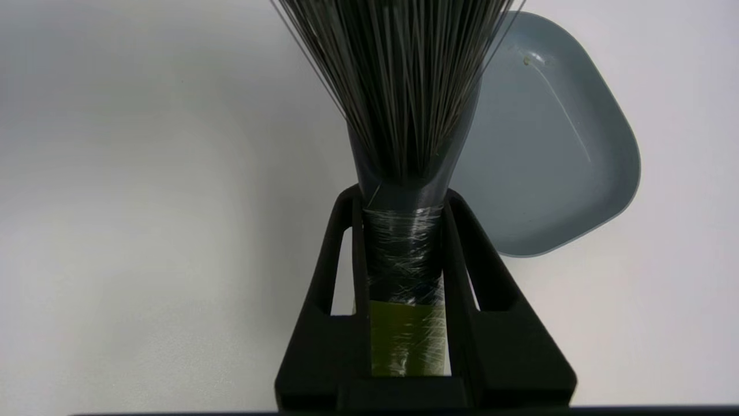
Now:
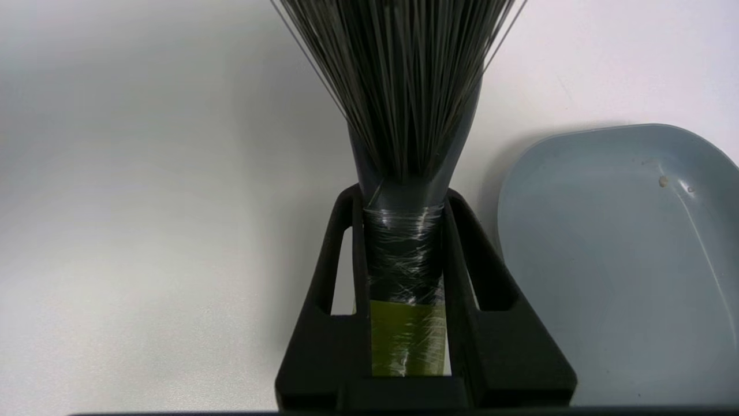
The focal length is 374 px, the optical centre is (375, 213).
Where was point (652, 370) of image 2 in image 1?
[538, 202]
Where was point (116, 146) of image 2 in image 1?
[49, 100]
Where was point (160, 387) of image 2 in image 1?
[144, 286]
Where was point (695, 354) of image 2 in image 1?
[567, 185]
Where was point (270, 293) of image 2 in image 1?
[221, 198]
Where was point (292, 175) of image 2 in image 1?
[218, 102]
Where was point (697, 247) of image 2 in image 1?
[559, 106]
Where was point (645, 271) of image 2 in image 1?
[523, 131]
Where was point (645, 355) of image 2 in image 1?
[531, 192]
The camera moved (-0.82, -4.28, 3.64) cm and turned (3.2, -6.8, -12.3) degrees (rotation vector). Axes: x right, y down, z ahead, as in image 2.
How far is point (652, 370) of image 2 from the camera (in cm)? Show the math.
Match in image 1: (538, 202)
Lens distortion: small
With the camera's turn undone = (538, 202) rotated by (-3.2, 6.8, 12.3) degrees = (590, 265)
Parallax in y = 265 - 370 = -105 px
Pixels from centre = 265 - 213 = 52 px
Depth = (focal length * move down - pixels from centre * move ahead) / parallax = (374 * (-4.28) - 52 * 3.64) / (-105) = (-1600.72 - 189.28) / (-105) = -1790 / (-105) = 17.0 cm
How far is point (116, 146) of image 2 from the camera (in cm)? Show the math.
Match in image 1: (49, 100)
Lens distortion: small
With the camera's turn undone = (49, 100) rotated by (-3.2, 6.8, 12.3) degrees = (150, 75)
Parallax in y = 75 - 146 = -71 px
Pixels from centre = 75 - 213 = -138 px
Depth = (focal length * move down - pixels from centre * move ahead) / parallax = (374 * (-4.28) - (-138) * 3.64) / (-71) = (-1600.72 - (-502.32)) / (-71) = -1098.4 / (-71) = 15.5 cm
